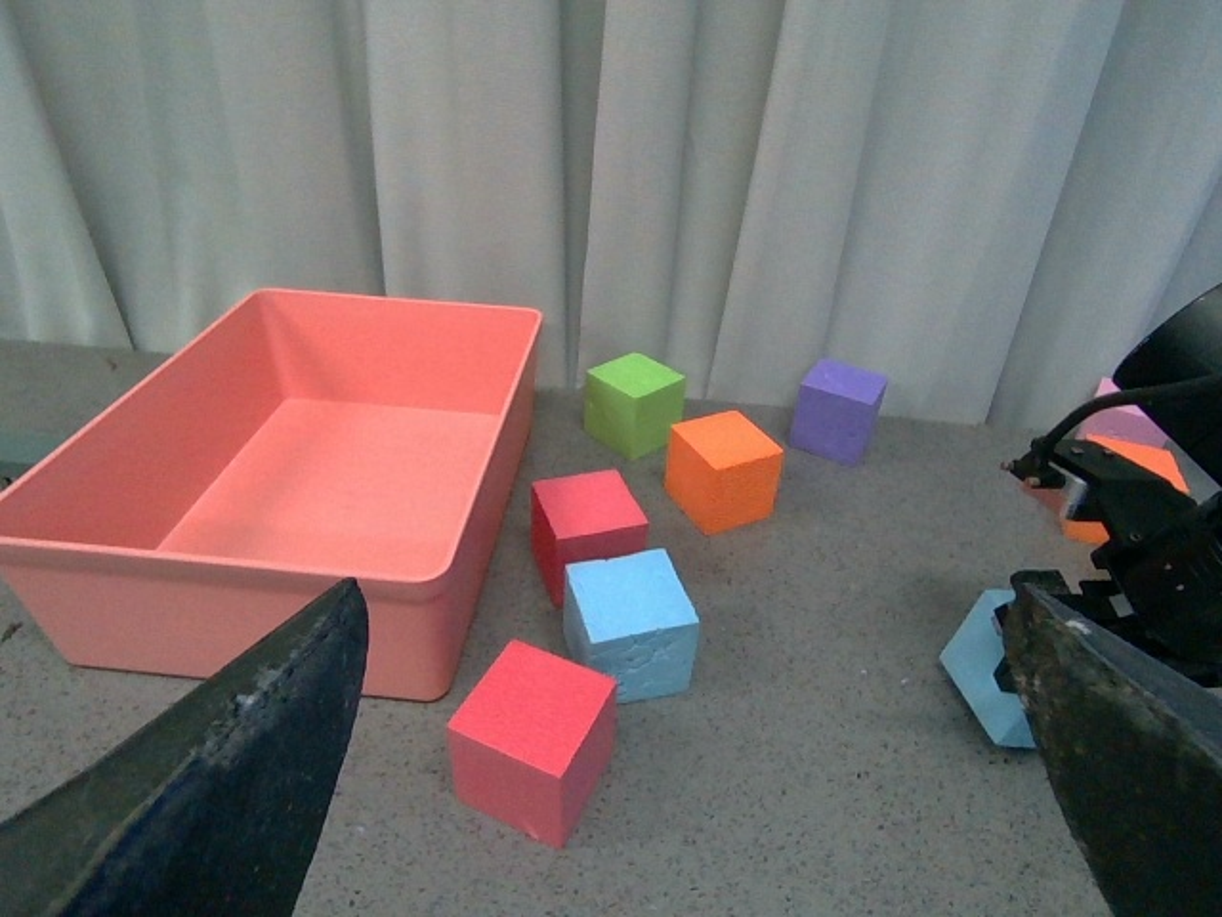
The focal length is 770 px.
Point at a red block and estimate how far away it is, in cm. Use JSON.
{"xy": [531, 734], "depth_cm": 33.8}
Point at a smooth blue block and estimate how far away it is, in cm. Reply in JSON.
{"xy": [974, 650], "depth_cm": 39.9}
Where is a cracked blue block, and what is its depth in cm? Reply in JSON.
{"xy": [631, 616], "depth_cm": 40.5}
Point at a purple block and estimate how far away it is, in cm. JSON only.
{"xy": [837, 396], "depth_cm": 62.1}
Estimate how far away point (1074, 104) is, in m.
0.562
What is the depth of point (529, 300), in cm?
68.6
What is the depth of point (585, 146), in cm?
62.5
